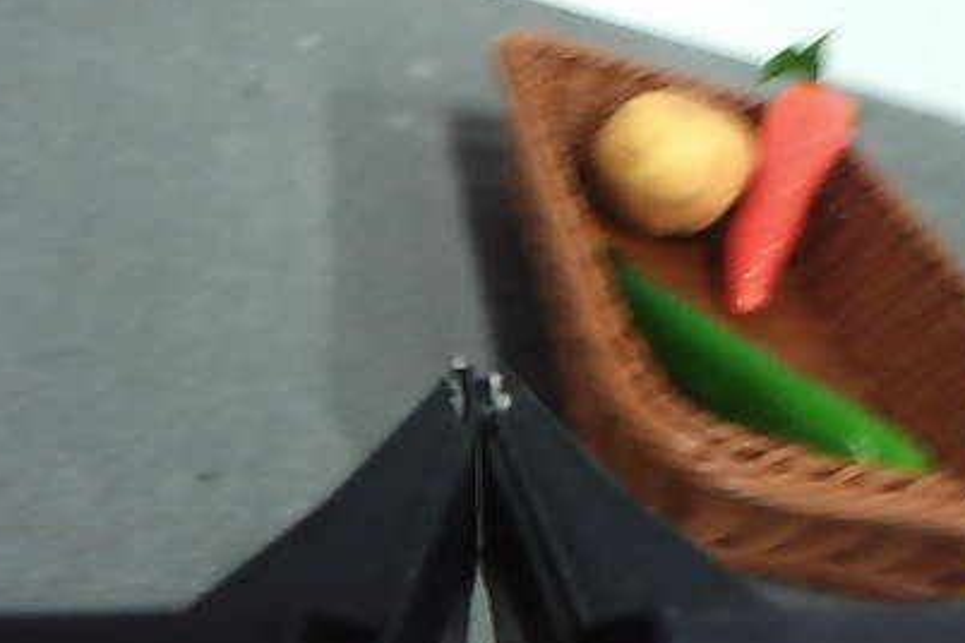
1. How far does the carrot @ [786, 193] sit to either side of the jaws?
13.7cm right.
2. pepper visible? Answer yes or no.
Yes.
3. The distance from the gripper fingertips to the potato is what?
33.6cm.
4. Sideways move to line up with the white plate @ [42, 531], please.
Not found.
